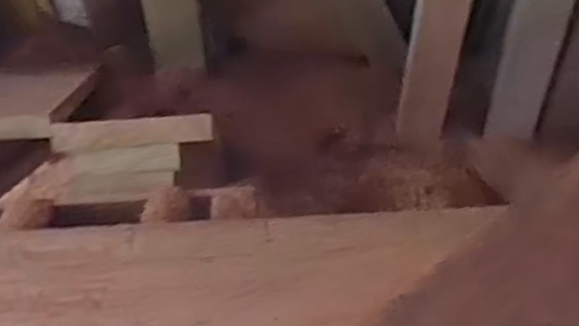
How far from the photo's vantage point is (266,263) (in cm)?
68.4

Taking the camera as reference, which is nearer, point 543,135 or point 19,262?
point 19,262

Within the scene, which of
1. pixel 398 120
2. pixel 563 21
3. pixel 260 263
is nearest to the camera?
pixel 260 263

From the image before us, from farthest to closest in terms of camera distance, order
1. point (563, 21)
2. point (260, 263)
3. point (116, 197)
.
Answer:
point (563, 21) > point (116, 197) > point (260, 263)

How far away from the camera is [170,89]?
1.38m

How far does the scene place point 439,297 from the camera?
596 mm

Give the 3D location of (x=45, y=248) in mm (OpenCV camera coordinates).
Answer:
(-250, 87, 695)

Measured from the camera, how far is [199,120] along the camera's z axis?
31.74 inches

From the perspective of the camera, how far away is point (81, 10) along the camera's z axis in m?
1.48

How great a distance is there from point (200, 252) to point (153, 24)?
736 mm

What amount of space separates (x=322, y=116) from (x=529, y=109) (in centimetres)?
47.2

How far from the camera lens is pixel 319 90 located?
1.47 metres

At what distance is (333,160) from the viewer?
4.866 feet

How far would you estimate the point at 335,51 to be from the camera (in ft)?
4.78

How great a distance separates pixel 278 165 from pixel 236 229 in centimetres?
77.9

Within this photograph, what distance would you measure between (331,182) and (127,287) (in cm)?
84.5

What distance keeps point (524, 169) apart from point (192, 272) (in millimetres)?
1031

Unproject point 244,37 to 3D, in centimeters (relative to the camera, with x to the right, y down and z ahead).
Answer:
(-9.7, -27.3, 140.4)

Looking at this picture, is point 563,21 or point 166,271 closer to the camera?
point 166,271

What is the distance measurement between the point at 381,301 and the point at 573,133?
980mm

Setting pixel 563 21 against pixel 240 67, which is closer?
pixel 563 21

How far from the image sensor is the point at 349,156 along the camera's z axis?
4.856 ft

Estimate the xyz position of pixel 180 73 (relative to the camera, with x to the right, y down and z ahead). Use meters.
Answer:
(-0.229, -0.188, 1.376)
